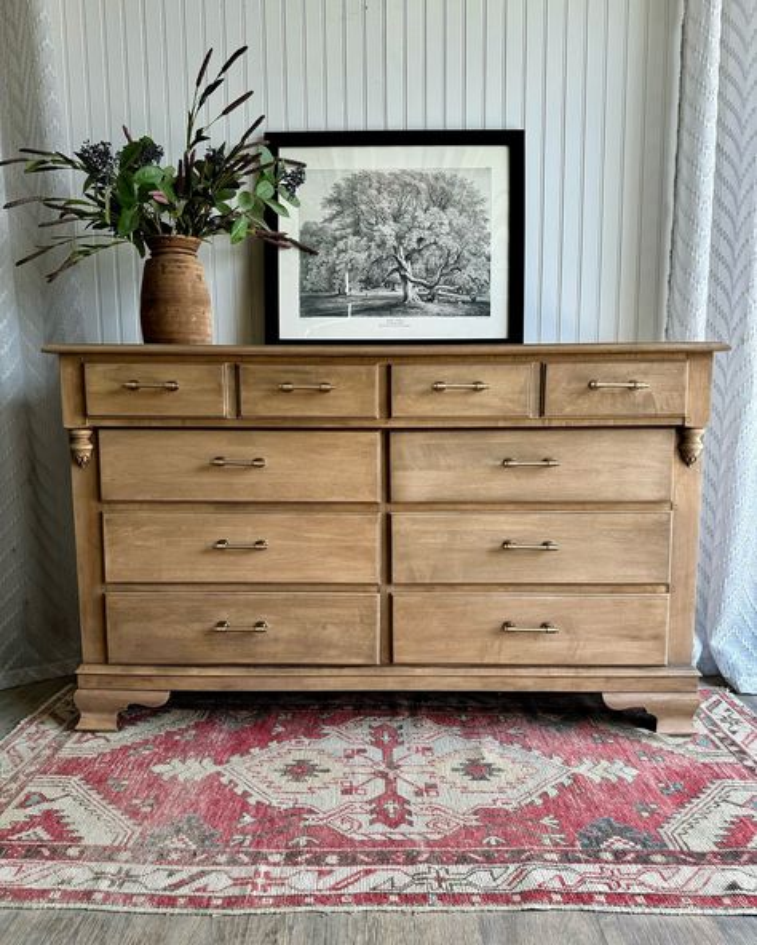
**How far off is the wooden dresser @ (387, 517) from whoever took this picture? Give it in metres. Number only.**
1.908

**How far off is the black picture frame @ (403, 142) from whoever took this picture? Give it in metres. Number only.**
2.234

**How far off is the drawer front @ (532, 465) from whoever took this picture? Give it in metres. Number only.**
1.874

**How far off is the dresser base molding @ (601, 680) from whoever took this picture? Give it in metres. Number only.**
1.914

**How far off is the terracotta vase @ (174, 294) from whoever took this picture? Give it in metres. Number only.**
2.002

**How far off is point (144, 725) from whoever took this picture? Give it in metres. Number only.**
2.002

